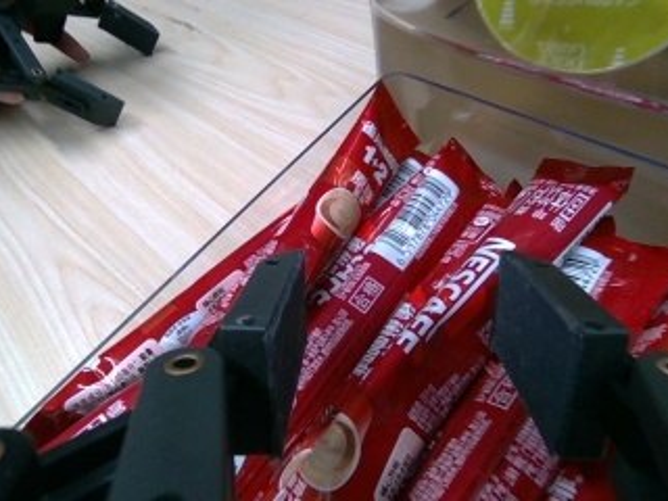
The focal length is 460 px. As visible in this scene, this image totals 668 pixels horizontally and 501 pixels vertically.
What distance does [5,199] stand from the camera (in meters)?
0.28

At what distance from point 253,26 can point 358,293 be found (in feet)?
1.07

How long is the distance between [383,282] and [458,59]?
68mm

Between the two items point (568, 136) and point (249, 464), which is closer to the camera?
point (249, 464)

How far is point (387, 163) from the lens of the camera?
0.487 ft

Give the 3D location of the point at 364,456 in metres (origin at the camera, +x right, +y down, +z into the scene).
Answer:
(0.006, 0.041, 0.090)

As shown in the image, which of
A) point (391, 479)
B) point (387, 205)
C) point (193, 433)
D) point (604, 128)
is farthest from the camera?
point (387, 205)

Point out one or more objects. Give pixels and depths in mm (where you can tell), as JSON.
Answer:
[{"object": "red sachets", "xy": [458, 272], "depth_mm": 105}, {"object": "clear tray", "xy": [583, 115]}]

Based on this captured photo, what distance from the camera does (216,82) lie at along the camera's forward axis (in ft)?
1.07

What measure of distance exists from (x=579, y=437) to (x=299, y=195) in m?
0.19

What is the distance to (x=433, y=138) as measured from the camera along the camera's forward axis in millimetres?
163

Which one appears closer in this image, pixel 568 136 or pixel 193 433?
pixel 193 433

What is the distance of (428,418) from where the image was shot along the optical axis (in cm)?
10.3

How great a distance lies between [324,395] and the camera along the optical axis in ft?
0.37

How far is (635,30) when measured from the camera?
8.9cm

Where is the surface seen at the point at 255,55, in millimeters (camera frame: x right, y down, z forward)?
(-58, -147, 344)

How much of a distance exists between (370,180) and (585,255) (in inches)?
2.53

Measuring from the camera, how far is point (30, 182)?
28.4cm
